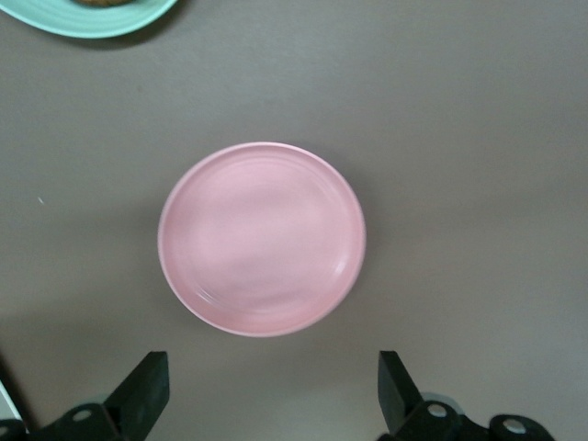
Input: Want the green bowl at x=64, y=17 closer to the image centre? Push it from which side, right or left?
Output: left
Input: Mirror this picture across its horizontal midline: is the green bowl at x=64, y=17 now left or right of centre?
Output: left
